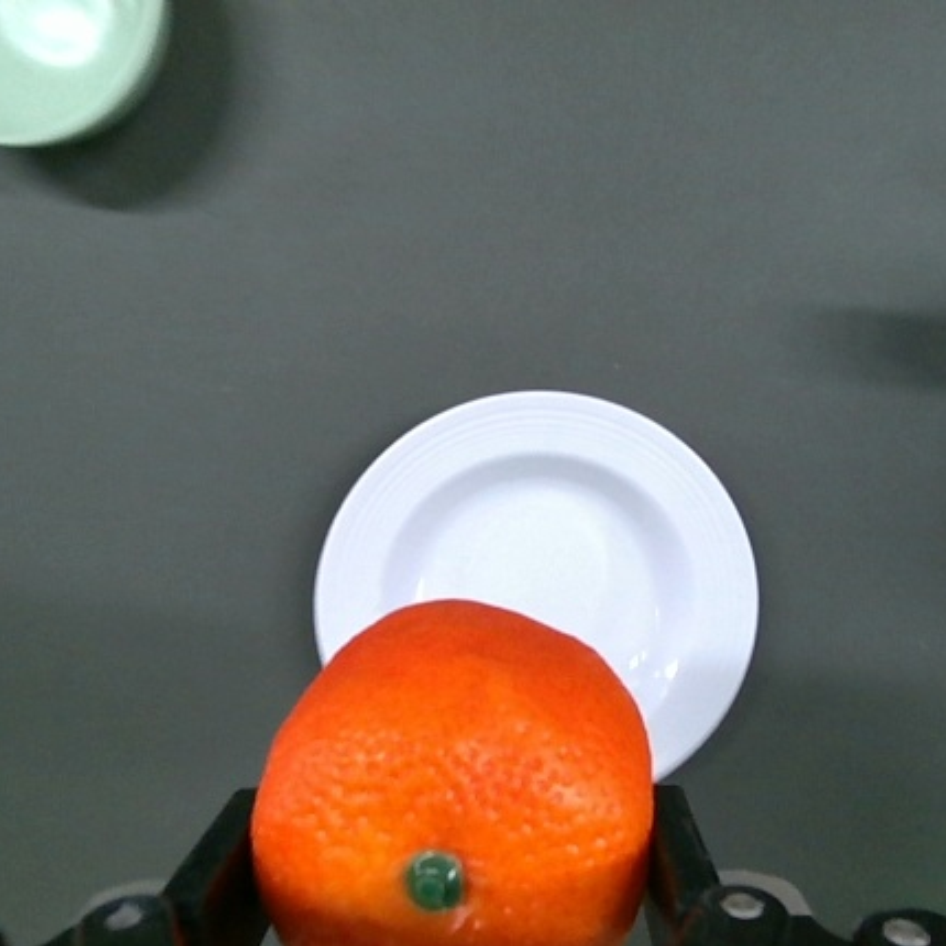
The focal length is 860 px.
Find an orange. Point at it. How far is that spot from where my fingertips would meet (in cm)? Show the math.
Where the fingertips would meet: pixel (461, 859), depth ≈ 16.4 cm
Orange: pixel (452, 826), depth ≈ 12.5 cm
Forward = object depth − fingertip depth = 12.5 − 16.4 = -3.9 cm
Right of the fingertips ≈ 0.1 cm
Down from the fingertips ≈ -2.0 cm
Total distance = √(forward² + right² + down²) = √((-3.9)² + 0.1² + (-2.0)²) = 4.4 cm
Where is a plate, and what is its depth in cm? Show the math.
Location: (559, 507)
Opposite edges: (352, 491), (754, 632)
Size in pixels = √((754 − 352)² + (632 − 491)²) = 426 px
True size ≈ 21.6 cm
Depth = focal length × true size ÷ size in pixels = 860 × 21.6 ÷ 426 = 43.6 cm
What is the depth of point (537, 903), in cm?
12.6
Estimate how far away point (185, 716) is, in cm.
47.2
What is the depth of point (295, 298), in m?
0.425
